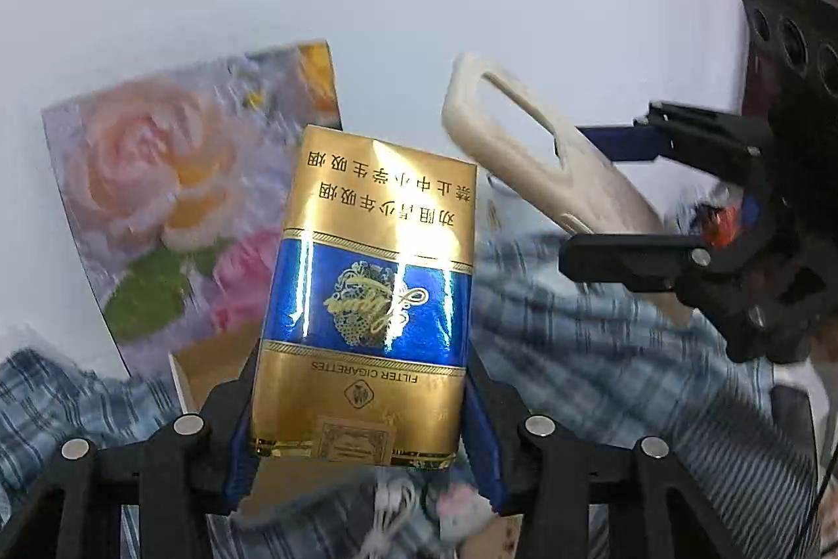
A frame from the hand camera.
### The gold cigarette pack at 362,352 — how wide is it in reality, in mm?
Around 50 mm.

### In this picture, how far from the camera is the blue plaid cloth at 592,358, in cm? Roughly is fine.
Around 37 cm.

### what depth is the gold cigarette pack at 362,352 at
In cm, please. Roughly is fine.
Around 9 cm.

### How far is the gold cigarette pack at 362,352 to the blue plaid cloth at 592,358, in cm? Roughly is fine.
Around 38 cm.

